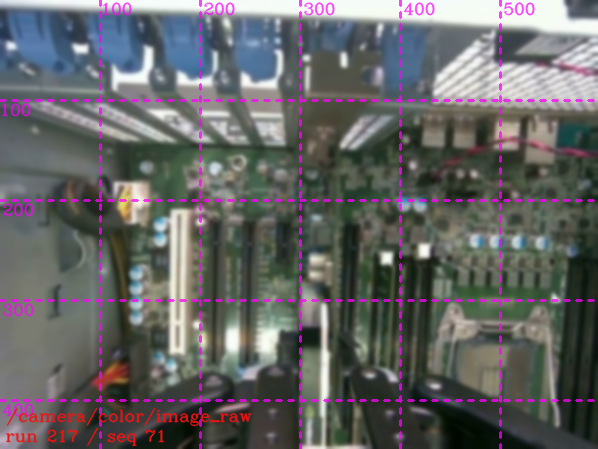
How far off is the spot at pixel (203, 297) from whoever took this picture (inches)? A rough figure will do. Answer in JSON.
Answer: {"result_in": 9}
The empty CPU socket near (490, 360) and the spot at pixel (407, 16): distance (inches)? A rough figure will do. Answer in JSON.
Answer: {"result_in": 9}
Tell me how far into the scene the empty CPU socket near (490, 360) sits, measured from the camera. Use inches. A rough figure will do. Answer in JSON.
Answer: {"result_in": 9}
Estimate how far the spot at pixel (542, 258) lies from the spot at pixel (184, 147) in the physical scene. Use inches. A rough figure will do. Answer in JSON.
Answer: {"result_in": 9}
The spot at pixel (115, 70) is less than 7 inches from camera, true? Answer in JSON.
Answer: {"result": true}
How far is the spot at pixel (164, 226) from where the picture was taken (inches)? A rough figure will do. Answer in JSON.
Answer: {"result_in": 9}
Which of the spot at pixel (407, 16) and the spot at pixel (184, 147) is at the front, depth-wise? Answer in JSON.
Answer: {"result": "spot at pixel (407, 16)"}
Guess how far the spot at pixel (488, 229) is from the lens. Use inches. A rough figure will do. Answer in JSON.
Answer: {"result_in": 9}
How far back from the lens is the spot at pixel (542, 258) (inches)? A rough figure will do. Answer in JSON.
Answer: {"result_in": 9}
